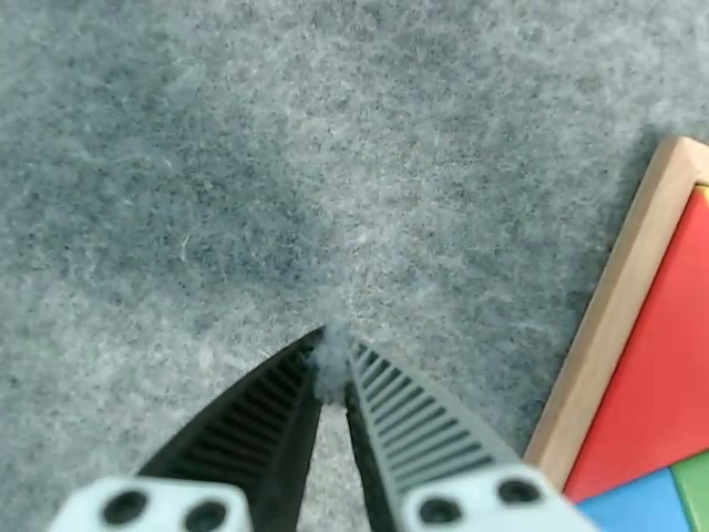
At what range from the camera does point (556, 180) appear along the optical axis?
156 millimetres

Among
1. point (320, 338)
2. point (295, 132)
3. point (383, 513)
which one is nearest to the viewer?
point (383, 513)

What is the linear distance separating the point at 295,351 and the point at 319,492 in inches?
2.08

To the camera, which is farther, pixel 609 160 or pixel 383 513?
pixel 609 160

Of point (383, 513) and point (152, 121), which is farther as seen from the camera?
point (152, 121)

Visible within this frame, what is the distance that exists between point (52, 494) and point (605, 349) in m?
0.167

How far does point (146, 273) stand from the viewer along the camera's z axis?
15.0cm

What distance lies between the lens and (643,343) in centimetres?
14.7

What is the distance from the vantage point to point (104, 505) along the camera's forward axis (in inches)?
2.83

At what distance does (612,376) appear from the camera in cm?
14.5

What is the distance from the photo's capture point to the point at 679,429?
5.78 inches

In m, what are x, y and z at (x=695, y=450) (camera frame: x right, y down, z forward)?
(0.100, 0.053, 0.146)

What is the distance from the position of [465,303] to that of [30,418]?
0.441ft

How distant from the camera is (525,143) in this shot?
6.14 inches

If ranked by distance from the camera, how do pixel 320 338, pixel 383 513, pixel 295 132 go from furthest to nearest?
pixel 295 132, pixel 320 338, pixel 383 513

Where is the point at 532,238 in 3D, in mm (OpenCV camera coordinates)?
(55, -10, 155)

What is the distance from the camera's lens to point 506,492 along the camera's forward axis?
77 millimetres

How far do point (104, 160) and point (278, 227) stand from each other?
5.6cm

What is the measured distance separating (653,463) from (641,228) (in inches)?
2.69

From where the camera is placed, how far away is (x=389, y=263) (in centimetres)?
15.3

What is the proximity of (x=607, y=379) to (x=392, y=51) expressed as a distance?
117 millimetres

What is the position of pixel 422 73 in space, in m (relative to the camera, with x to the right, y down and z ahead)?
(0.022, -0.061, 0.155)
